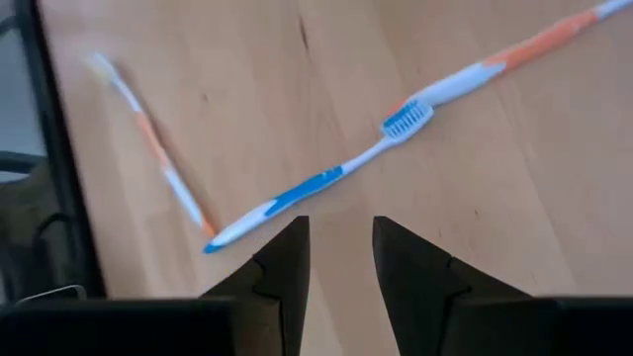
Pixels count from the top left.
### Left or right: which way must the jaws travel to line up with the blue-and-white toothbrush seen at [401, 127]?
Right.

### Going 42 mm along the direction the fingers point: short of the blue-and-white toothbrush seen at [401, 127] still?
Yep.

